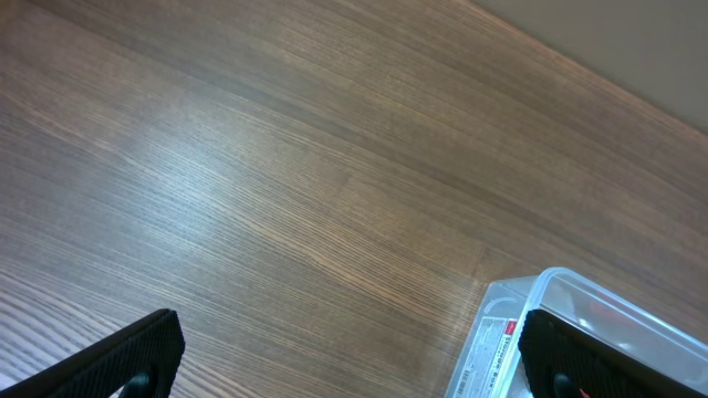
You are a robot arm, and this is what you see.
Question: How much do the fingers need to go left or right to get in line with the container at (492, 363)? Report lengths in metres.
Answer: right 0.112 m

Question: how far the white label from gripper fingers
Report lengths in metres.
Answer: 0.256 m

